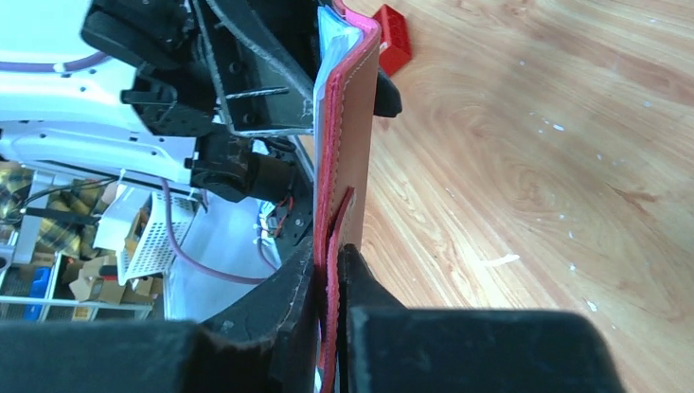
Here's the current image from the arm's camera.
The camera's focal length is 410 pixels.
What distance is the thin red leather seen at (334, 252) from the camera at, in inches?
4in from the camera.

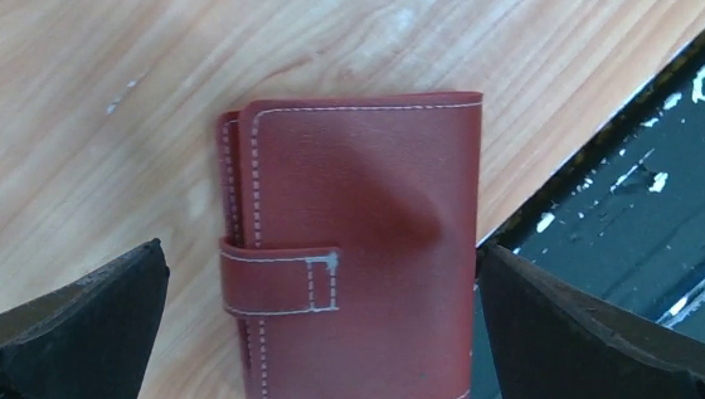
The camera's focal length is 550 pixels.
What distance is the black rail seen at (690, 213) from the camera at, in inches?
8in from the camera.

